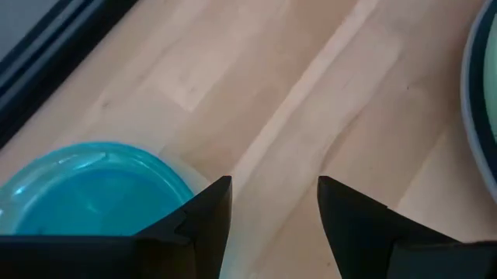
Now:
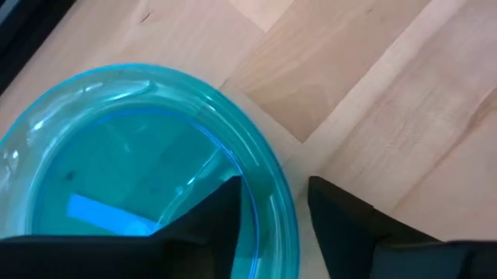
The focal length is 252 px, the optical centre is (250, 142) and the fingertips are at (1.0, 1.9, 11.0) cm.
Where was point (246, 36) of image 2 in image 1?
[177, 116]
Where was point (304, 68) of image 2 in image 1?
[217, 137]
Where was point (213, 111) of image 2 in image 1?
[152, 171]
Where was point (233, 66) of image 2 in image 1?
[168, 137]
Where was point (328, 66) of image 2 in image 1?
[233, 134]
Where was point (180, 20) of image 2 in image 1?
[131, 107]
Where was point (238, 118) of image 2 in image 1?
[170, 174]
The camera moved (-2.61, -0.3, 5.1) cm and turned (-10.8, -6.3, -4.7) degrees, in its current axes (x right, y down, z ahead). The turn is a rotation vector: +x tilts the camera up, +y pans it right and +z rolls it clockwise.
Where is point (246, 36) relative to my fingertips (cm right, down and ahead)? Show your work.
Match in image 1: (177, 116)
Lens distortion: small
Corrected for the turn = (177, 116) rotated by (10.8, 6.3, 4.7) degrees = (208, 63)
Parallax in x = 208 - 246 = -38 px
Pixels from centre = 208 - 250 = -42 px
Depth = (focal length * move right - pixels from centre * move ahead) / parallax = (252 * (-2.61) - (-42) * 5.1) / (-38) = (-657.72 - (-214.2)) / (-38) = -443.52 / (-38) = 11.7 cm
Right of the camera = (x - centre x) * depth / focal length = (246 - 250) * 11.7 / 252 = -0.2 cm
Down from the camera = (y - centre y) * depth / focal length = (36 - 142) * 11.7 / 252 = -4.9 cm
From the fingertips = (right, down, depth) - fingertips = (-0.2, -4.9, 11.7) - (1.0, 1.9, 11.0) = (-1.2, -6.8, 0.7) cm
Between the fingers? no
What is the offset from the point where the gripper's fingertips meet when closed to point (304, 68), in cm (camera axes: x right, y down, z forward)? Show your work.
Match in image 1: (217, 137)
Lens distortion: small
Corrected for the turn = (217, 137) rotated by (10.8, 6.3, 4.7) degrees = (247, 87)
Parallax in x = 247 - 304 = -57 px
Pixels from centre = 247 - 250 = -3 px
Depth = (focal length * move right - pixels from centre * move ahead) / parallax = (252 * (-2.61) - (-3) * 5.1) / (-57) = (-657.72 - (-15.3)) / (-57) = -642.42 / (-57) = 11.3 cm
Right of the camera = (x - centre x) * depth / focal length = (304 - 250) * 11.3 / 252 = 2.4 cm
Down from the camera = (y - centre y) * depth / focal length = (68 - 142) * 11.3 / 252 = -3.3 cm
From the fingertips = (right, down, depth) - fingertips = (2.4, -3.3, 11.3) - (1.0, 1.9, 11.0) = (1.4, -5.2, 0.3) cm
Between the fingers? no
